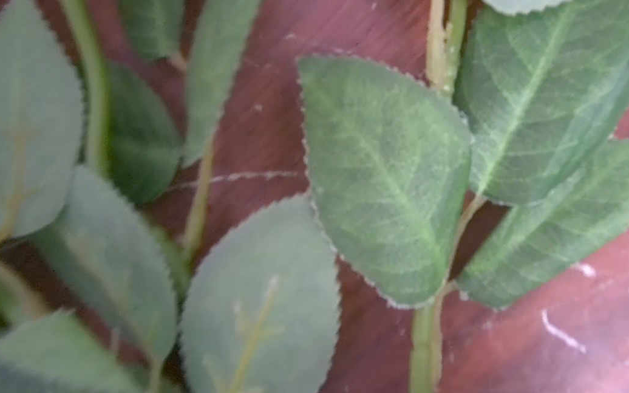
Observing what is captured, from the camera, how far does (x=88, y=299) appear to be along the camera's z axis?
112mm

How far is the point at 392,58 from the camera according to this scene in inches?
4.06

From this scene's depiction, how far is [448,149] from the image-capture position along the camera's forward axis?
0.260ft

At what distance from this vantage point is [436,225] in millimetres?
81

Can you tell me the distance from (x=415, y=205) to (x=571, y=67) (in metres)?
0.042

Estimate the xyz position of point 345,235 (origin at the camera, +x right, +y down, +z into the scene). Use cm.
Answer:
(0.7, 0.8, 8.6)

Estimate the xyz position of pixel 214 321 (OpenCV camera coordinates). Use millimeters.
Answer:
(-20, 25, 95)

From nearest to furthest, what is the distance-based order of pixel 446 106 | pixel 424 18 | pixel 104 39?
pixel 446 106 < pixel 424 18 < pixel 104 39

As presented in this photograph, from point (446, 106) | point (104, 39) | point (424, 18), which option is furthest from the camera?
point (104, 39)

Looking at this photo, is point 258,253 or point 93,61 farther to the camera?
point 93,61

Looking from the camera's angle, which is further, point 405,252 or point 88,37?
point 88,37

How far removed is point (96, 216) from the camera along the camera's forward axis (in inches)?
4.22

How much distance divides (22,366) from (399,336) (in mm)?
78

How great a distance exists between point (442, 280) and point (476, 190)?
0.064ft

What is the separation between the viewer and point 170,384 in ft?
0.344

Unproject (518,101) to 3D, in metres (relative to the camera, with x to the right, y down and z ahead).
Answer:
(0.043, -0.019, 0.079)

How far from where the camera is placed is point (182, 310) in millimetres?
102

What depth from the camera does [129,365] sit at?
0.112 m

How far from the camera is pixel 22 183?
0.112m

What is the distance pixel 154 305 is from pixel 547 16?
10.5 cm

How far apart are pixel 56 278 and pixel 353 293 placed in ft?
0.267

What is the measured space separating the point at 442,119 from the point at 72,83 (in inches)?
3.38

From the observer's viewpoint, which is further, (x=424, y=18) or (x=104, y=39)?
(x=104, y=39)
